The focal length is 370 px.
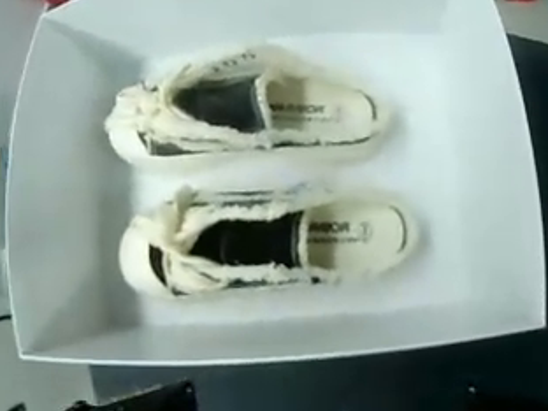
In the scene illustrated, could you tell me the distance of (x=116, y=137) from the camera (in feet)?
1.068

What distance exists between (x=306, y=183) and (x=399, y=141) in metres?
0.098

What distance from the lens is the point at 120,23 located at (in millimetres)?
302

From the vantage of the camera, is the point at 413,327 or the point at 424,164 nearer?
the point at 413,327

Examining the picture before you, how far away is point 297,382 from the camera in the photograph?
324 mm

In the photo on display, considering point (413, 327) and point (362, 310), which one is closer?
point (413, 327)

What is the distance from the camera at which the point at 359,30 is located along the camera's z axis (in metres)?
0.355

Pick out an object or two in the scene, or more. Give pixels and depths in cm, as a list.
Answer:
- white shoebox [496,178]: 24.3 cm

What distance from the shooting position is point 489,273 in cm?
25.8

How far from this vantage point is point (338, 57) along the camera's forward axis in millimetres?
360

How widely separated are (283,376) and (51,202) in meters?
0.270

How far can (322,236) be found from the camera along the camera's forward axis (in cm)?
31.1

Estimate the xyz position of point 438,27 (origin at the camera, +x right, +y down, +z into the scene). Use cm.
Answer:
(16.2, -19.4, 33.1)

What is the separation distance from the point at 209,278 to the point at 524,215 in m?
0.223

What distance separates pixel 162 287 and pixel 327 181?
17.5cm

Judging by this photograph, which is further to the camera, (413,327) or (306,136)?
(306,136)

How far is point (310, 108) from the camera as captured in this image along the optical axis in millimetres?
332

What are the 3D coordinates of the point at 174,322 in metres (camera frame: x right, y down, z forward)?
(-0.101, 0.112, 0.347)
